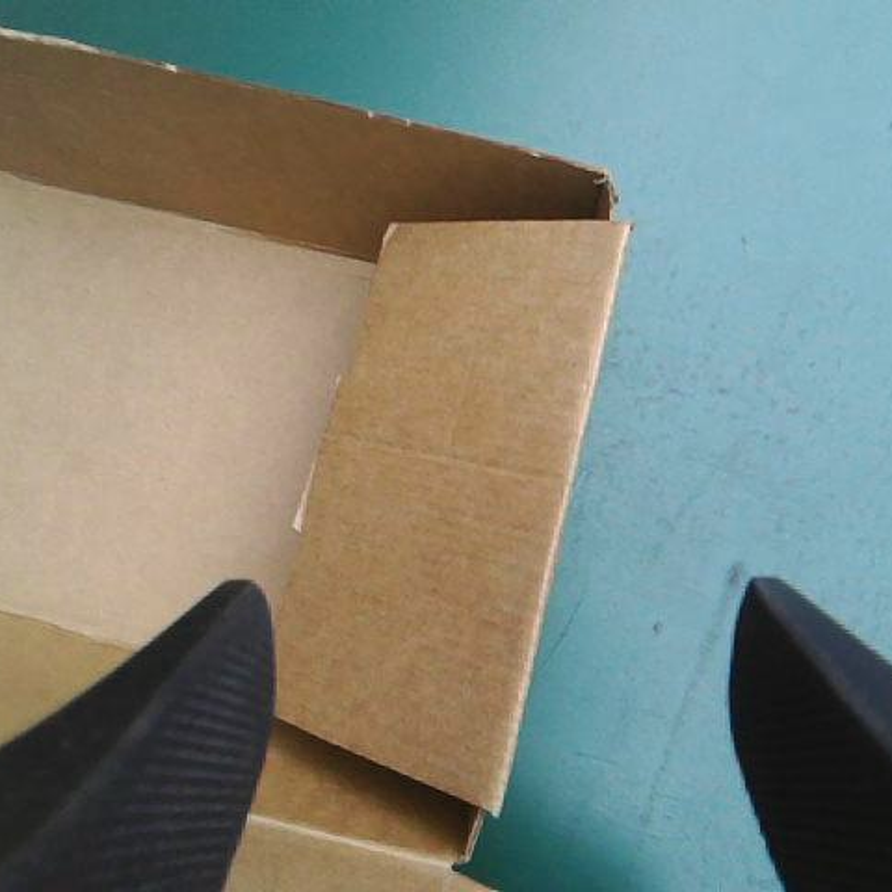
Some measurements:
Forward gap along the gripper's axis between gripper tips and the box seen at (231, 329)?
Around 26.1 centimetres to go.
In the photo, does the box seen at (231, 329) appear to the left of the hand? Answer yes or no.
Yes
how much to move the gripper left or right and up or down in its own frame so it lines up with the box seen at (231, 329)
Shift 10.8 centimetres to the left and 3.3 centimetres down.
